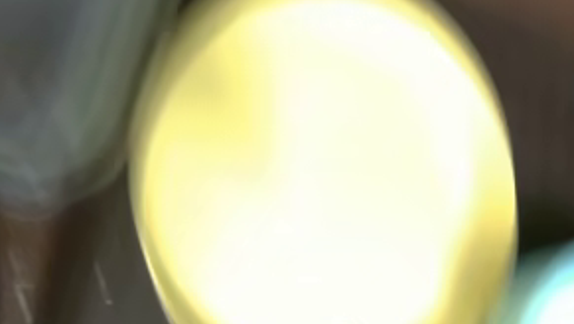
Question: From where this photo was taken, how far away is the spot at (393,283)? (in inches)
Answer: Close to 11.9 inches.

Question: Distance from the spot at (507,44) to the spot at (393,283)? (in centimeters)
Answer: The distance is about 14.2 centimeters.

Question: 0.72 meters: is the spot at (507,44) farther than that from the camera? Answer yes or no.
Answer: No

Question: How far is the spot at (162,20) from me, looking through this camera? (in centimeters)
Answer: The depth is 26.3 centimeters.

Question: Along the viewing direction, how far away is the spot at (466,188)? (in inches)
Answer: It's roughly 12.5 inches from the lens.

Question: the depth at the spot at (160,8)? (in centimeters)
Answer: Depth: 26.2 centimeters.

